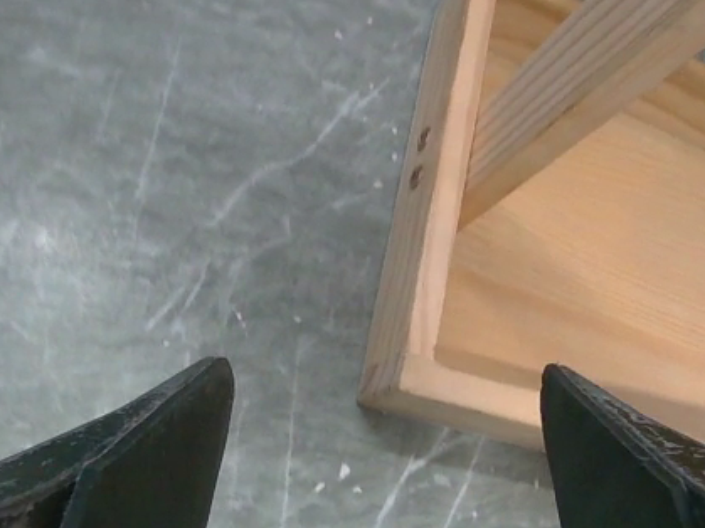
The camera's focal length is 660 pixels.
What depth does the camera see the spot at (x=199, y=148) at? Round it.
32 cm.
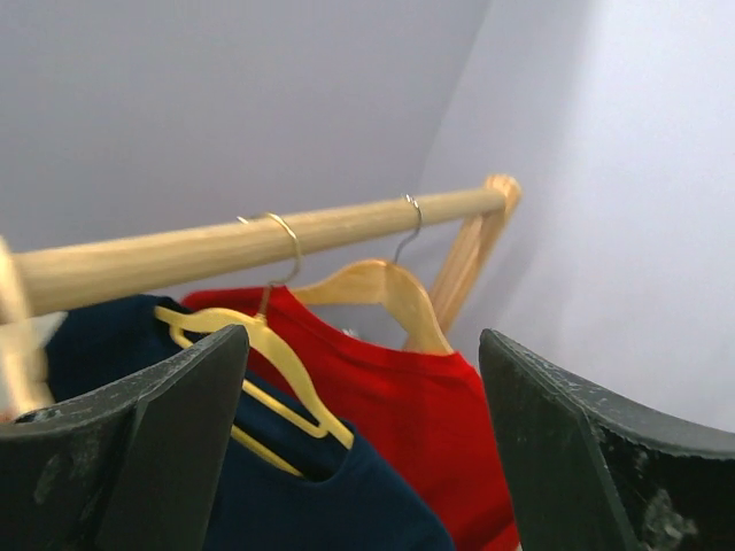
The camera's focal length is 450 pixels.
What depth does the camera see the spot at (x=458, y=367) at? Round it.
42 cm.
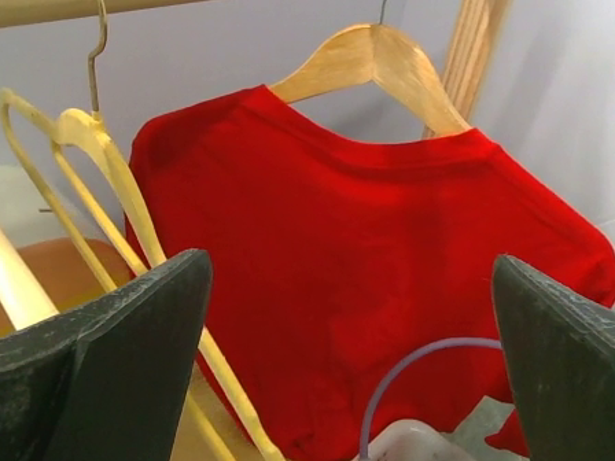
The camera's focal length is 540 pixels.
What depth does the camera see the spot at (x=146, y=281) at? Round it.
12 cm.
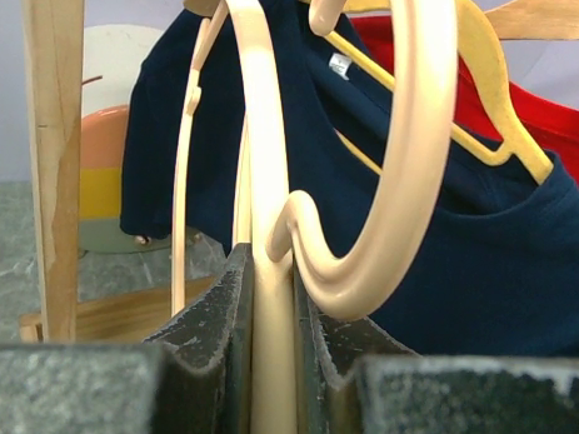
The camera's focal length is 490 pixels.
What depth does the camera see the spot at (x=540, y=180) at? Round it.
25 cm.
